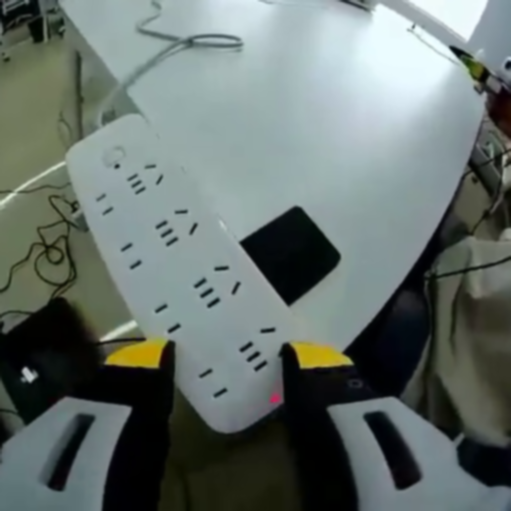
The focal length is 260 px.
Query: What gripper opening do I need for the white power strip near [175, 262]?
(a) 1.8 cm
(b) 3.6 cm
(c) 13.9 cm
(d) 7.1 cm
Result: d
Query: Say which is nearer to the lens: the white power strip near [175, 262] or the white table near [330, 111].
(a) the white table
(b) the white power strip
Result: b
